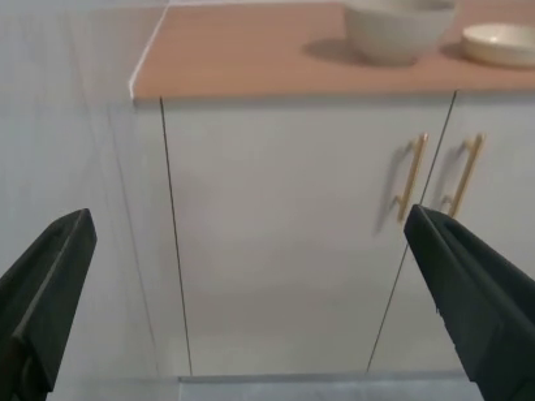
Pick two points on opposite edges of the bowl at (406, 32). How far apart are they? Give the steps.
Real span ~ 11.8 cm
Endpoints: (346, 32), (444, 32)
Span in pixels = 444 - 346 = 98 px
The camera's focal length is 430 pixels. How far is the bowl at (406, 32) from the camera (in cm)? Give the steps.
Depth = focal length * real span / span in pixels = 430 * 11.8 / 98 = 51.8 cm
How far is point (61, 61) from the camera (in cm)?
26.3
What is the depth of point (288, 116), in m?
0.531
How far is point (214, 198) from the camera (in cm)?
60.4
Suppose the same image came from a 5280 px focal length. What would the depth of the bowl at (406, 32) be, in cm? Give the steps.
Depth = focal length * real span / span in pixels = 5280 * 11.8 / 98 = 635.8 cm
